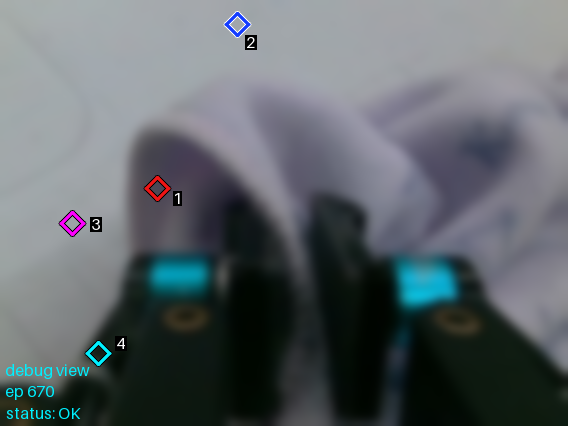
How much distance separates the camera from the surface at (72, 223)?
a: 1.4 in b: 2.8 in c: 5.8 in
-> c
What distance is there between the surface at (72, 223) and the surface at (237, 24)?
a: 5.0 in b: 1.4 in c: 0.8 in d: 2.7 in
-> a
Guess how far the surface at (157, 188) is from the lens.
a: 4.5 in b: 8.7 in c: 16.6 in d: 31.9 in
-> a
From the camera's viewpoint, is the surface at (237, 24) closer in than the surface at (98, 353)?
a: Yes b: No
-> b
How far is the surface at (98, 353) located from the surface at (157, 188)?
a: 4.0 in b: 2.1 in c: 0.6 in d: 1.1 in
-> b
